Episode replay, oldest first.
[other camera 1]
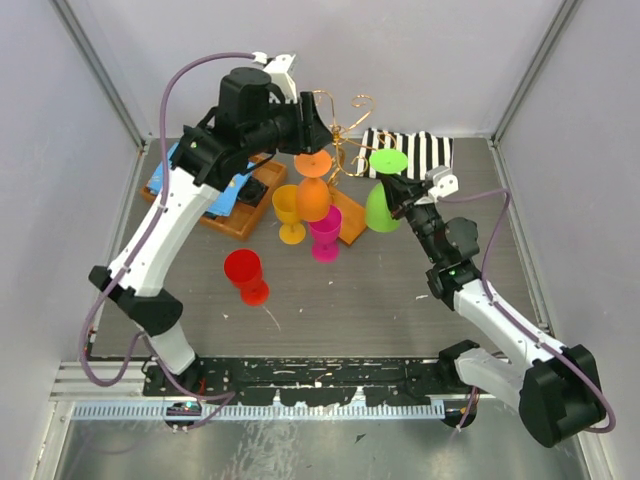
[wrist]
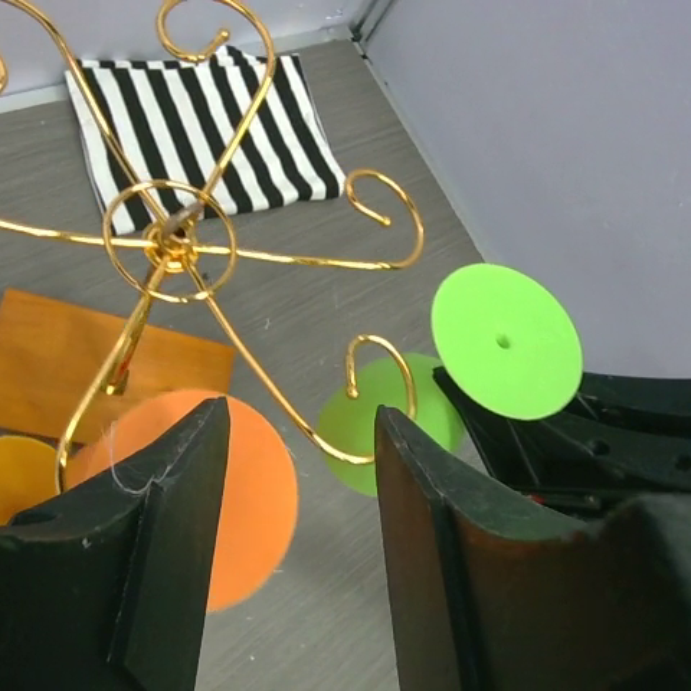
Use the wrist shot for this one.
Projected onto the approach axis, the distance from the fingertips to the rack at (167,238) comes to 10.5 centimeters.
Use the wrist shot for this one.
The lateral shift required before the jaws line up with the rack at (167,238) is 5.8 centimeters left.
